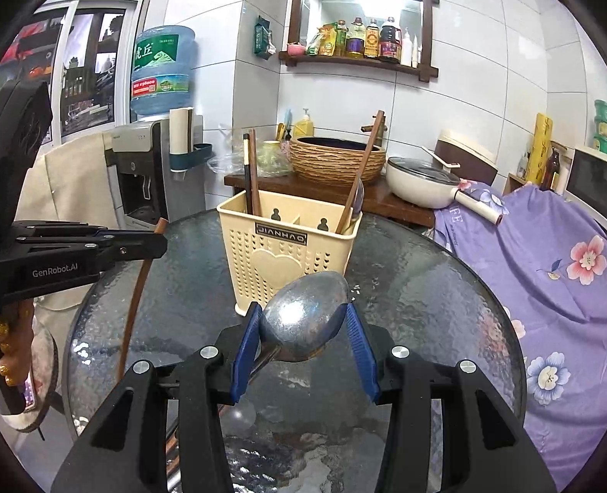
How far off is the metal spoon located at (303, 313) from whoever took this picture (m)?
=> Estimated at 0.112 metres.
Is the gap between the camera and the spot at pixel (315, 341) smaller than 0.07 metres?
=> No.
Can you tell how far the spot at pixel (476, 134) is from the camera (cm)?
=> Its depth is about 82.9 centimetres.
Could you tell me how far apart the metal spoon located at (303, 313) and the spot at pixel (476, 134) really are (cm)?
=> Looks like 124.3 centimetres.
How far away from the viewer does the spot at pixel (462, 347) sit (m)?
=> It's roughly 0.271 metres from the lens.
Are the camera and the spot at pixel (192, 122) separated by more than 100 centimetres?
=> No.
